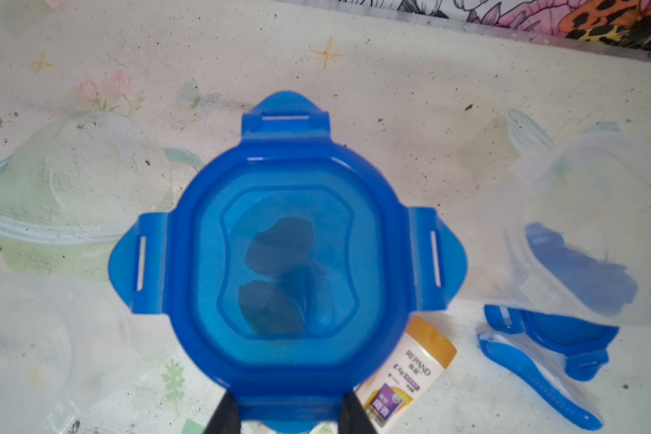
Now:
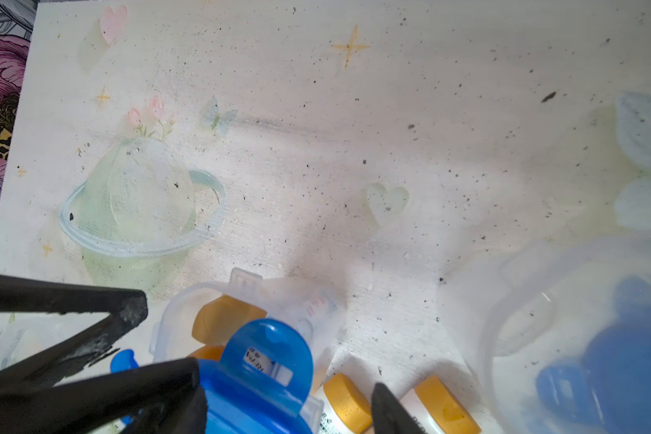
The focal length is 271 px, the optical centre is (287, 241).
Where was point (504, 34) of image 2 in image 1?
[437, 62]
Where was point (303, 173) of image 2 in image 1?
hidden
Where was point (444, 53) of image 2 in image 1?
[399, 69]
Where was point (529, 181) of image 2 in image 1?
[463, 164]
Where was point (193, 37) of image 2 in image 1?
[168, 20]
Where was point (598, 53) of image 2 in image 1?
[492, 83]
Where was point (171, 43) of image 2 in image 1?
[140, 22]
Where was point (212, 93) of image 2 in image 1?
[192, 75]
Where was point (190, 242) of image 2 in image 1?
hidden
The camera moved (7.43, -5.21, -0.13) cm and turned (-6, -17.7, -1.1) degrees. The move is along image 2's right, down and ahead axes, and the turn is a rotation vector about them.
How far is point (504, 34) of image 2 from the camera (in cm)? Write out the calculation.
In image 1: (437, 62)
Lens distortion: small, but non-square pixels can throw off triangulation
Depth ≈ 20.6 cm
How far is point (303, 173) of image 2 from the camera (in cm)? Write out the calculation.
In image 1: hidden, so can't triangulate
Depth ≈ 26.0 cm
